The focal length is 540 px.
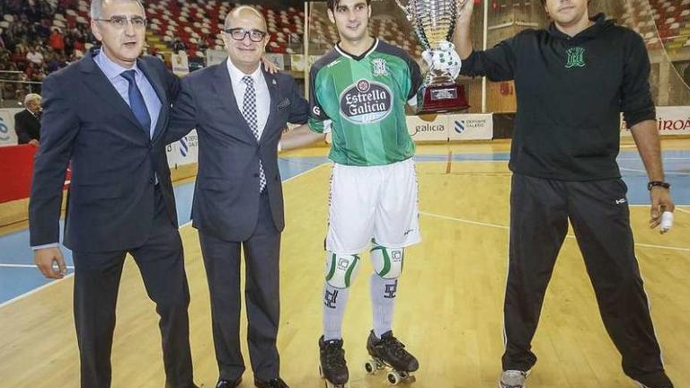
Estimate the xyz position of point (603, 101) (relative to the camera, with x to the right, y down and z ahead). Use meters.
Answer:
(1.07, -0.38, 2.23)

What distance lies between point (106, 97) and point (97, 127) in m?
0.12

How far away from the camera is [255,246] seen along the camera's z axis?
2493 mm

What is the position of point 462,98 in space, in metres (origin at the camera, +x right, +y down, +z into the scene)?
(0.50, -0.41, 2.29)

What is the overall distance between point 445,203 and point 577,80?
536 centimetres

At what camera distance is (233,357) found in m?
2.56

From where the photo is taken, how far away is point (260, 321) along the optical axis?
8.40ft

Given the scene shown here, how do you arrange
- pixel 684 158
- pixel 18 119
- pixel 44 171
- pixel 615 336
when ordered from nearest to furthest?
1. pixel 44 171
2. pixel 615 336
3. pixel 18 119
4. pixel 684 158

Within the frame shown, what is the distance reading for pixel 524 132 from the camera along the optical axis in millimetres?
2411

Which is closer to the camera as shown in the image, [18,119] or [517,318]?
[517,318]

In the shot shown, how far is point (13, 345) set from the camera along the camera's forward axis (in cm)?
331

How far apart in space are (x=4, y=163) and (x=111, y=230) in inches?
228

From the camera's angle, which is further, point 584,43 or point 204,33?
point 204,33

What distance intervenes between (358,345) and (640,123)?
73.9 inches

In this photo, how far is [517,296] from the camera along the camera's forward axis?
250 cm

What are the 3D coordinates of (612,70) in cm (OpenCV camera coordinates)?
(110, -51, 220)

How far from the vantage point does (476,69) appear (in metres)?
2.43

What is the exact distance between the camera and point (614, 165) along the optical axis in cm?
230

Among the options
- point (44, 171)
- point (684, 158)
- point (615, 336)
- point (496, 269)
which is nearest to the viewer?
point (44, 171)

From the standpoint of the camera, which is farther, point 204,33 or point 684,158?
point 204,33

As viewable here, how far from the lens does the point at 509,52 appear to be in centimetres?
243

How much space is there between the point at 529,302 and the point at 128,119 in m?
1.91

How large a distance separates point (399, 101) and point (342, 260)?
78cm
